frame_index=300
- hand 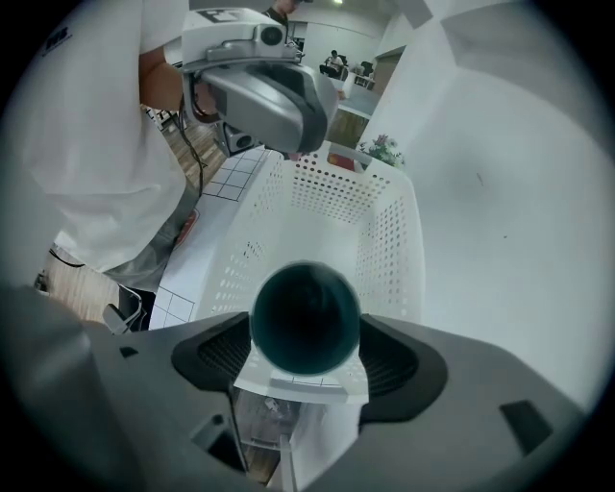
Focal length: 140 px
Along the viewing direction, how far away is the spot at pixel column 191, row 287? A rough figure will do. About 311 millimeters
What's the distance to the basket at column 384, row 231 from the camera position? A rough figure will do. About 289 millimeters
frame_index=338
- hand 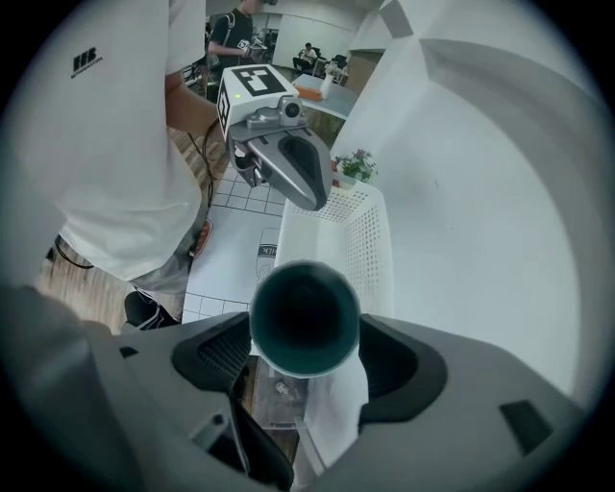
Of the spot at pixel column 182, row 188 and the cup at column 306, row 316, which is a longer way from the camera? The spot at pixel column 182, row 188
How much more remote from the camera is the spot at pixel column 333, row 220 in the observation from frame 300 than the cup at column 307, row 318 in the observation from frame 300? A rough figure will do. About 284 millimeters
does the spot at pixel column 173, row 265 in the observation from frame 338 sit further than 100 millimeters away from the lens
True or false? True
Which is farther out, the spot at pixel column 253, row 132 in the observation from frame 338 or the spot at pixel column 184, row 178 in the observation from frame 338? The spot at pixel column 184, row 178 in the observation from frame 338
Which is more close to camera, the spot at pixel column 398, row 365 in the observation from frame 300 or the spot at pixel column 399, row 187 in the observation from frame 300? The spot at pixel column 398, row 365 in the observation from frame 300
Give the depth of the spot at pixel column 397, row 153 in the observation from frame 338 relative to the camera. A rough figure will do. About 581 millimeters
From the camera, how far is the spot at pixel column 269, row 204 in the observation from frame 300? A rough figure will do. About 277 millimeters
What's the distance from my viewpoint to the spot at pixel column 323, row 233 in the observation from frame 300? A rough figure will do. About 403 millimeters
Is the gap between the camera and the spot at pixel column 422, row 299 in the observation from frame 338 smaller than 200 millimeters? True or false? False
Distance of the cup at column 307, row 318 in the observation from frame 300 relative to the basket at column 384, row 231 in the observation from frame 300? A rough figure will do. About 254 millimeters
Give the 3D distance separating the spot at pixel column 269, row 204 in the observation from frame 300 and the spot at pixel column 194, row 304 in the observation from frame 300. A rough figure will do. About 312 millimeters
